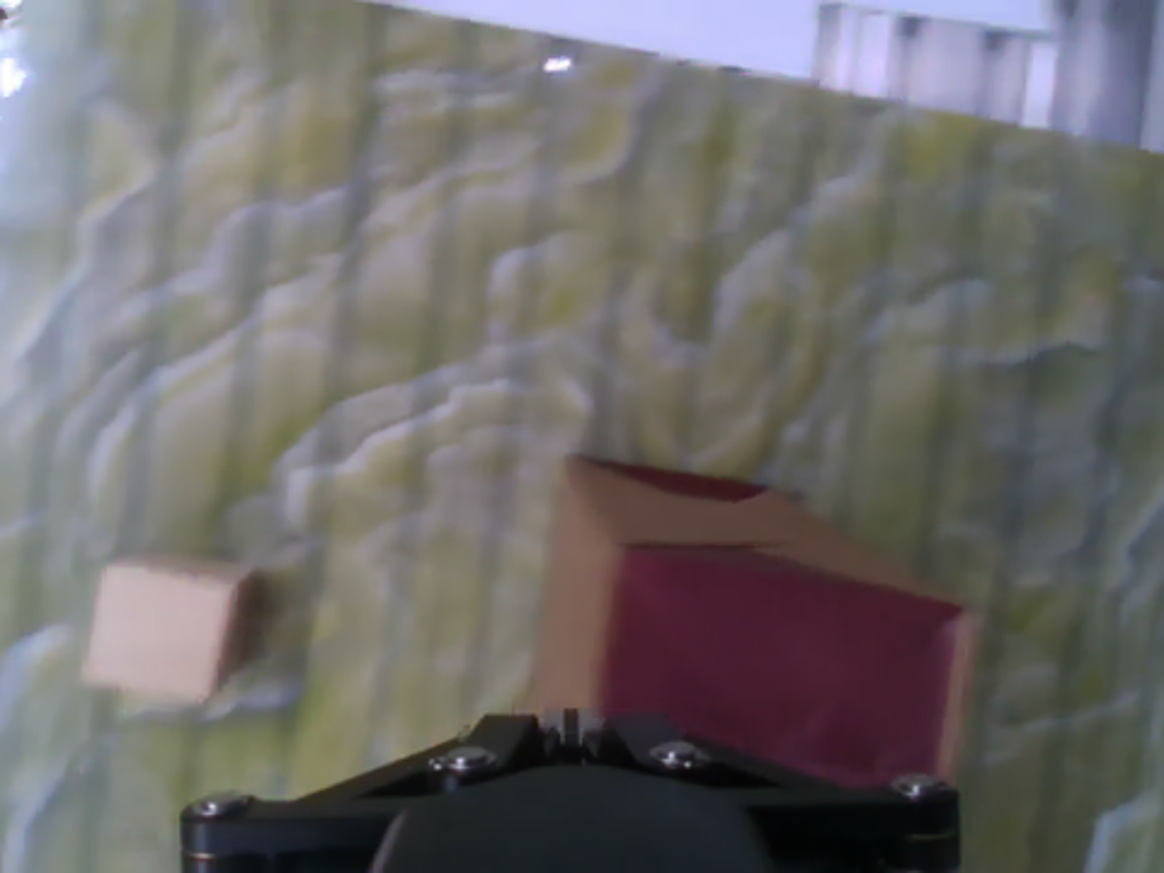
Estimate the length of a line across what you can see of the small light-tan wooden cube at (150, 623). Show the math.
Actual span ≈ 5.6 cm
Opposite edges: (96, 613), (238, 641)
Span in the image = √((238 - 96)² + (641 - 613)²) = 145 px
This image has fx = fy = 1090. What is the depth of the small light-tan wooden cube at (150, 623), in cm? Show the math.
Depth = focal length × actual span / span in the image = 1090 × 5.6 / 145 = 42.1 cm
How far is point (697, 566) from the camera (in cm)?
28.5
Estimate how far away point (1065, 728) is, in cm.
52.6
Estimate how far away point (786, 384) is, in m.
0.51
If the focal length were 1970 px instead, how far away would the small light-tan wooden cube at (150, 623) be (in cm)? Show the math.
Depth = focal length × actual span / span in the image = 1970 × 5.6 / 145 = 76.1 cm
